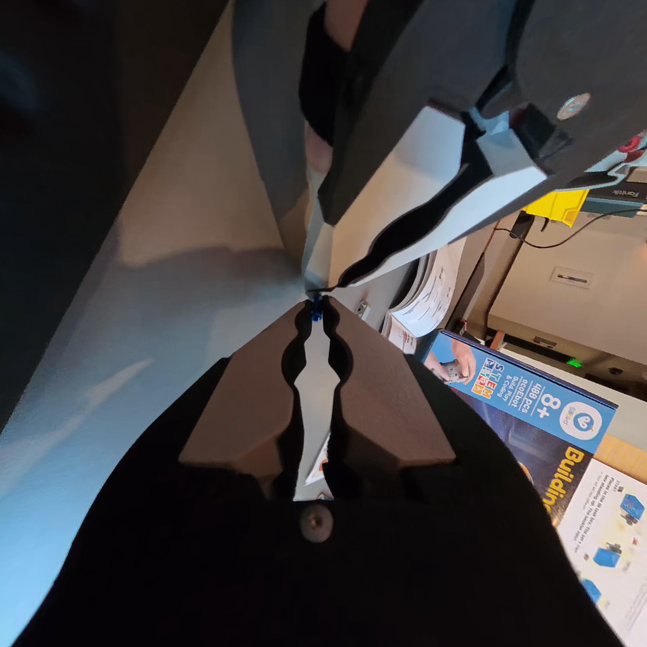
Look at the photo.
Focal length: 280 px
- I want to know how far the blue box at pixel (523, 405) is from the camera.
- 35.5 cm.
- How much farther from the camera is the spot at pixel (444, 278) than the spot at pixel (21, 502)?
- 21.2 cm.
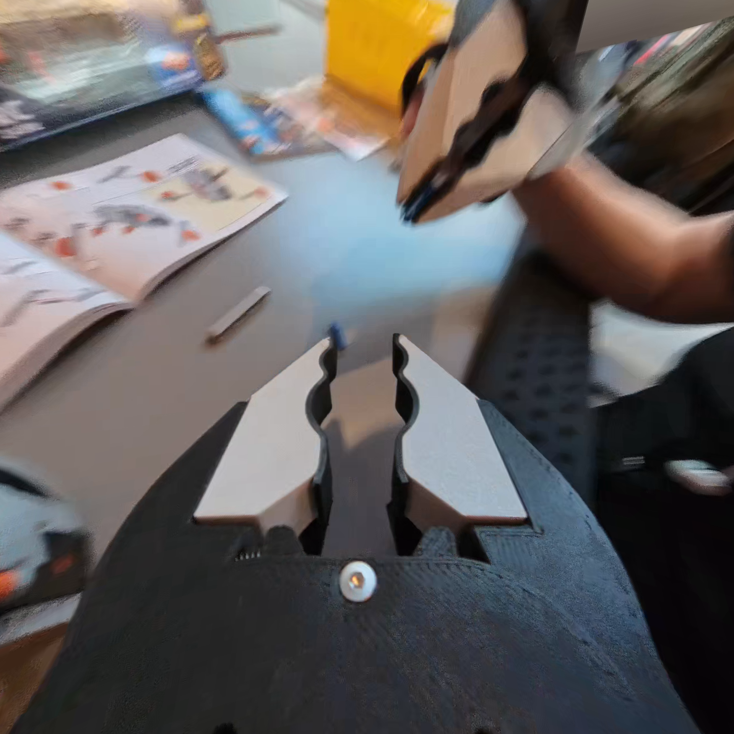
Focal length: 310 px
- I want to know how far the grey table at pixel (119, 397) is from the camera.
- 17.7 cm.
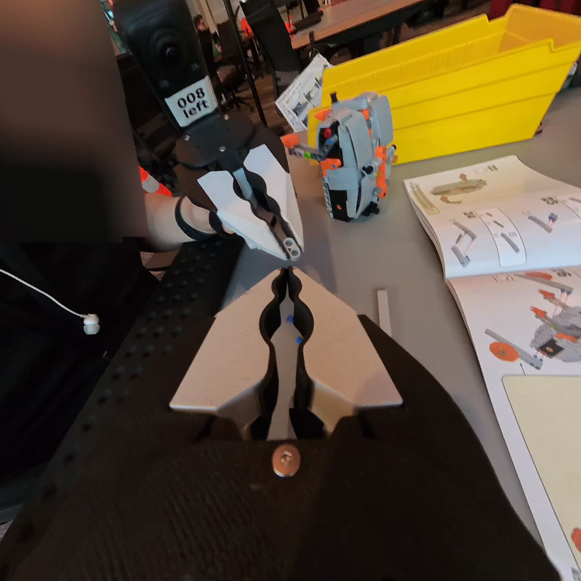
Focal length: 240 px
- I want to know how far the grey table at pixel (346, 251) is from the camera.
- 27.8 cm.
